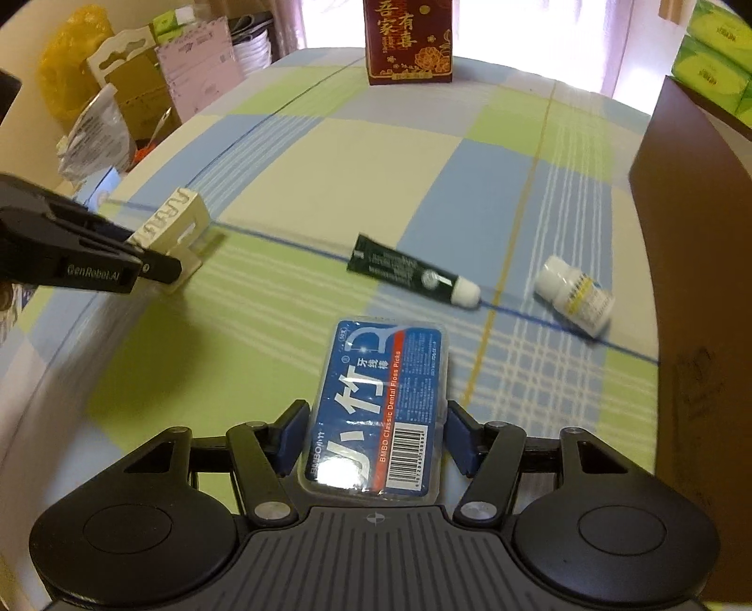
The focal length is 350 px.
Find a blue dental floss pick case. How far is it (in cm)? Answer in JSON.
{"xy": [378, 403], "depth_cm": 12.8}
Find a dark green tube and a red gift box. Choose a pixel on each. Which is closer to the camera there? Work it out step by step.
Dark green tube: at (411, 275), depth ~ 20.1 cm
Red gift box: at (407, 40), depth ~ 30.1 cm
Compare the depths: 20.1 < 30.1
Closer: dark green tube
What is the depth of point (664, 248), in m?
0.178
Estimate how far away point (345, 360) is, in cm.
14.1
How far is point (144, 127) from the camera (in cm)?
79.9
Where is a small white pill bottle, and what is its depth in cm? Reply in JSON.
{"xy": [575, 295], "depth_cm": 16.6}
